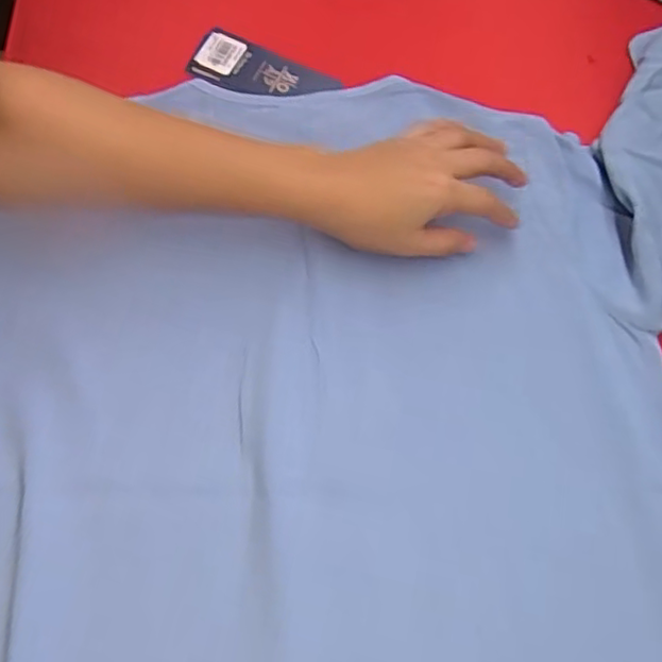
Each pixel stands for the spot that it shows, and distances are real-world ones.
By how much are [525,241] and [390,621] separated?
26.2 cm

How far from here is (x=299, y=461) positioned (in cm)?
42.5

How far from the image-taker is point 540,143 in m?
0.527

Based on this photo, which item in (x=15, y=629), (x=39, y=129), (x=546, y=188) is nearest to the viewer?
(x=39, y=129)

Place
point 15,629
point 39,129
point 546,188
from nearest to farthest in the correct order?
1. point 39,129
2. point 15,629
3. point 546,188

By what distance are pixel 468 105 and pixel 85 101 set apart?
0.301 meters

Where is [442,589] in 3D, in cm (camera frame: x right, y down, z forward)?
(6.1, 14.2, 41.7)

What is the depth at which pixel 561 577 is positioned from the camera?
1.384ft

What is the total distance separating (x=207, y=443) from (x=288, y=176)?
0.168 m

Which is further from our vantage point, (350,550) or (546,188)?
(546,188)

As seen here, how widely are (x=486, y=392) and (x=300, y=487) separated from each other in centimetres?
13.2

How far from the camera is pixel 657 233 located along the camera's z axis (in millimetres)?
479

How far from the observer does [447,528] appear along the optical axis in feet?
1.406

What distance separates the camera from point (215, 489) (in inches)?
16.38

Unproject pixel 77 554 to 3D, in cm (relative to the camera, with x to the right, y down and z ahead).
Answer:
(-14.6, 12.5, 40.3)

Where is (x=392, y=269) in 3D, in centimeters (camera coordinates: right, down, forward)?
(4.0, -4.3, 46.7)

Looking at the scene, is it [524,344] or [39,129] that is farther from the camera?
[524,344]

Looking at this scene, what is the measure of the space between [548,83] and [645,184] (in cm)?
15.1

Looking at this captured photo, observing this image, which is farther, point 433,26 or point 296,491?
point 433,26

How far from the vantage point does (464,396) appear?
17.85 inches

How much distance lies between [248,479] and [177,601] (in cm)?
7.6

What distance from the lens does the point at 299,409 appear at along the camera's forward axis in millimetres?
434

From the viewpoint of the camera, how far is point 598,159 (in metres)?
0.526
